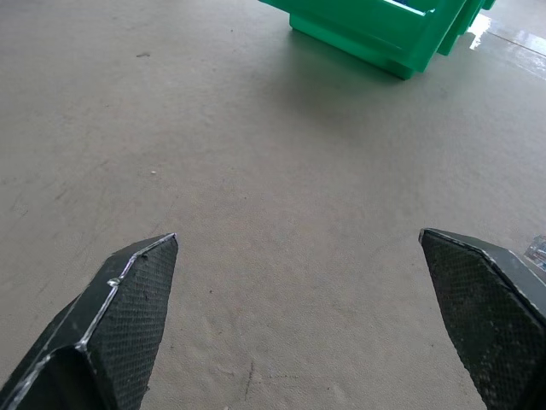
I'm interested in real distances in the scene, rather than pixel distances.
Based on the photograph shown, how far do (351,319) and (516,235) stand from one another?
9.0 cm

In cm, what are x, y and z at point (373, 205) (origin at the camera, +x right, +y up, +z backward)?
(4.9, 0.0, -15.9)

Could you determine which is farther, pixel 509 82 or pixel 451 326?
pixel 509 82

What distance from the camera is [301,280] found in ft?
0.45

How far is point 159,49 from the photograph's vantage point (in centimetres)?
22.7

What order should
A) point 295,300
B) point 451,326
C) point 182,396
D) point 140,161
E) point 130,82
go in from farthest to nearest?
point 130,82, point 140,161, point 295,300, point 182,396, point 451,326

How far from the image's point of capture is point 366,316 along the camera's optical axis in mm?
128

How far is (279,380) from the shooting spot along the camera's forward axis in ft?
0.38

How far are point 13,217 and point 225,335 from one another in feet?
0.35

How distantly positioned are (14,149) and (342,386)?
7.31 inches

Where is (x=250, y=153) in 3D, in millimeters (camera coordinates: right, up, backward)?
(-9, 27, -175)

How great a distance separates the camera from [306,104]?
20.0 centimetres

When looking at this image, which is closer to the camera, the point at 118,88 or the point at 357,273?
the point at 357,273

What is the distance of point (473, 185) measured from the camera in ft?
0.55

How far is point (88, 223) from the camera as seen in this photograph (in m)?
0.15

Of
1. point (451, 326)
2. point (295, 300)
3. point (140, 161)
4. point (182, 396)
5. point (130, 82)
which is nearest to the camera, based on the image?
point (451, 326)

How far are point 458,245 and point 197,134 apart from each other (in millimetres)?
139

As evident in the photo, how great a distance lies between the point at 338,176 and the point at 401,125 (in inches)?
2.24

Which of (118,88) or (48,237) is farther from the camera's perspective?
(118,88)

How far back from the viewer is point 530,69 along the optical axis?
0.768 feet

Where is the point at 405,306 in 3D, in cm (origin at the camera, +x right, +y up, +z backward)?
(5.4, -3.9, -13.1)

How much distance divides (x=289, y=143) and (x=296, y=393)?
0.12m

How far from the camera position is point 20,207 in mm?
148
